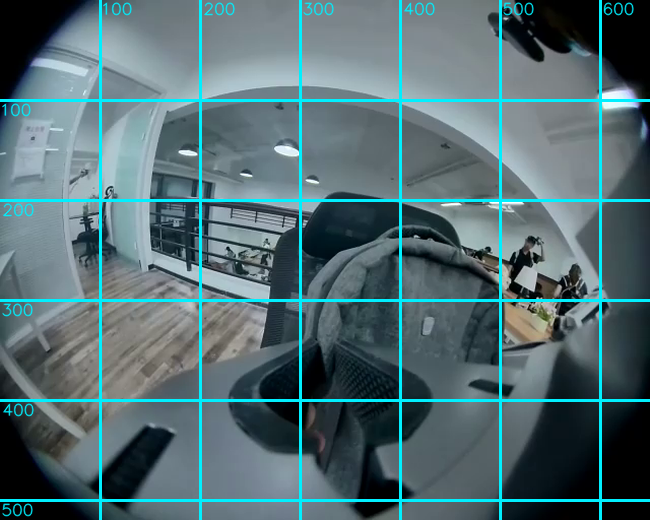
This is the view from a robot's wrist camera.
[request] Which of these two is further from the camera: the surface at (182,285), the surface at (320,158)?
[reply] The surface at (320,158)
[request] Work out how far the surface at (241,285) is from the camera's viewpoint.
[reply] 158 centimeters
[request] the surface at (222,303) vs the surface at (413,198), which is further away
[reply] The surface at (413,198)
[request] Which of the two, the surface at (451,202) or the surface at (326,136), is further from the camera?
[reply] The surface at (451,202)
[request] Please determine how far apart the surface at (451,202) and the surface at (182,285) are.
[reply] 765 centimeters
